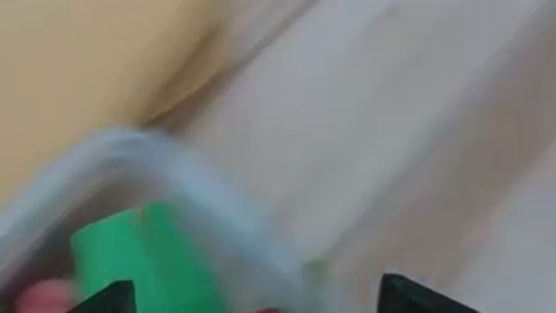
[request] Work out how far the spot at pixel (224, 25) is from the camera's viewpoint. Report lengths in cm.
[reply] 20.7
[request] I'd like the distance from the camera to the tupperware at (167, 189). Report lengths in cm.
[reply] 16.0
[request] Which of the spot at pixel (167, 59) and the spot at pixel (491, 284) is the camera farther from?
[reply] spot at pixel (491, 284)
[request] Is it more than 9 centimeters from the camera to the spot at pixel (175, 136)? Yes or no?
[reply] yes
[request] Which has more distance from the camera: the spot at pixel (423, 245) or the spot at pixel (160, 209)?
[reply] spot at pixel (423, 245)
[request] Guess how far the spot at pixel (346, 163) is from the lens. Report lengths in cm.
[reply] 21.6
[request] what is distance between the spot at pixel (491, 284) and the spot at pixel (423, 245)
Report lengths in cm.
[reply] 2.9
